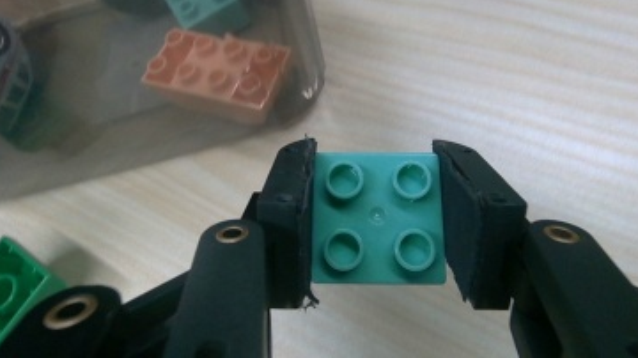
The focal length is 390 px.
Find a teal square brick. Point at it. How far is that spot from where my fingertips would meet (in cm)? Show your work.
Where the fingertips would meet: at (371, 167), depth ≈ 11.2 cm
Teal square brick: at (376, 241), depth ≈ 9.1 cm
Forward = object depth - fingertip depth = 9.1 - 11.2 = -2.1 cm
Right of the fingertips ≈ 0.0 cm
Down from the fingertips ≈ 1.6 cm
Straight-line distance = √(forward² + right² + down²) = √((-2.1)² + 0.0² + 1.6²) = 2.6 cm
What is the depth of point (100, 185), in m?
0.19
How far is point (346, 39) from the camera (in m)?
0.20
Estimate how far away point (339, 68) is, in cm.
18.9
